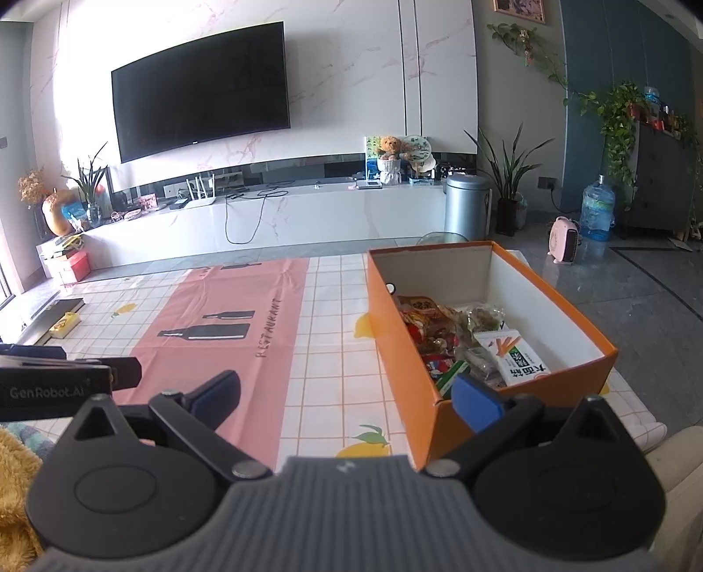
Is it the point at (625,290) or the point at (86,254) that's farther from the camera?
Options: the point at (86,254) | the point at (625,290)
Answer: the point at (86,254)
Please report the distance between the lens and the point at (275,81).
Options: 0.77 meters | 1.09 meters | 0.54 meters | 1.55 meters
Answer: 1.55 meters
Depth of the point at (438,161) from the viewer?
Options: 0.99 meters | 1.94 meters | 3.80 meters | 7.44 meters
Answer: 1.94 meters
